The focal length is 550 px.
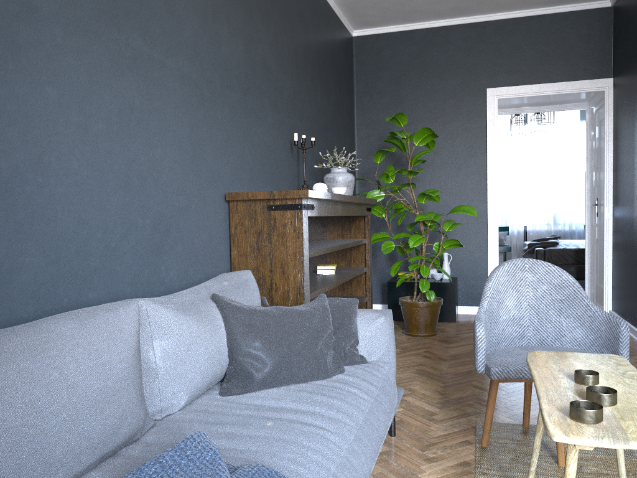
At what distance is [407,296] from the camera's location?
494cm

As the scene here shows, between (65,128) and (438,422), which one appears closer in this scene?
(65,128)

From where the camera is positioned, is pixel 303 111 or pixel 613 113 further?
pixel 613 113

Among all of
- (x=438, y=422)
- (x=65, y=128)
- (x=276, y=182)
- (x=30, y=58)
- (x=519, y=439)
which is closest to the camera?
(x=30, y=58)

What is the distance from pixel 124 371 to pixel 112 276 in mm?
646

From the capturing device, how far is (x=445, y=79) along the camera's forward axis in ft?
18.5

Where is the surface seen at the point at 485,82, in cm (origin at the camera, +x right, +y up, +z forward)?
(168, 166, 553)

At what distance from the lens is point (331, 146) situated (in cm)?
499

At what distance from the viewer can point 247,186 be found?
3.19 m

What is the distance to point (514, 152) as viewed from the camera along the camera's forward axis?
979 centimetres

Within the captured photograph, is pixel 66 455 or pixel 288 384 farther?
pixel 288 384

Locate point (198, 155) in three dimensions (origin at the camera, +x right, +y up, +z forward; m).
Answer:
(-0.57, 0.44, 2.63)

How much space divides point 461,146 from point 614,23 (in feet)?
5.71

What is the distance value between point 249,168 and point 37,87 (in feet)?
5.25

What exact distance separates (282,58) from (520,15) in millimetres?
2934

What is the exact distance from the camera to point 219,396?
6.25ft

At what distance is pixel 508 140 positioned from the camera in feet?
32.1

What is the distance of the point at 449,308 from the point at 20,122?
170 inches

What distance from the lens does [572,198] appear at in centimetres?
954

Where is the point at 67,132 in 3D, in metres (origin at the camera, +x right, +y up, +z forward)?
(-0.82, 0.37, 1.79)

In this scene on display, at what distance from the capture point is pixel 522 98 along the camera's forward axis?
18.9 ft

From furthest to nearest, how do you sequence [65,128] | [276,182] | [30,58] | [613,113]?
[613,113] → [276,182] → [65,128] → [30,58]

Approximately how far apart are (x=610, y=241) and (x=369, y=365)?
13.0 feet
